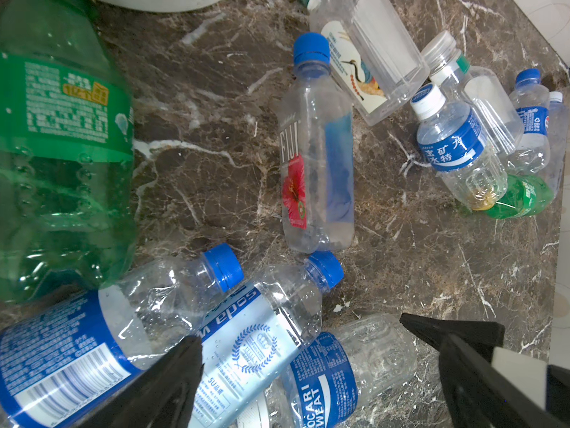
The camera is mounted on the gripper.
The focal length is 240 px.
Want to know: the green bottle at pixel (528, 197) or the blue-capped bottle at pixel (456, 149), nearer the gripper tips?
the blue-capped bottle

how far do I still have to push forward to be even with the blue label at pixel (321, 367)
(Unit: inches)
2.2 inches

Find the gripper displacement, left-right and up-down in the camera view, that aligns it with the blue label at pixel (321, 367). (Unit: inches)
0.1 inches right and 3.7 inches down

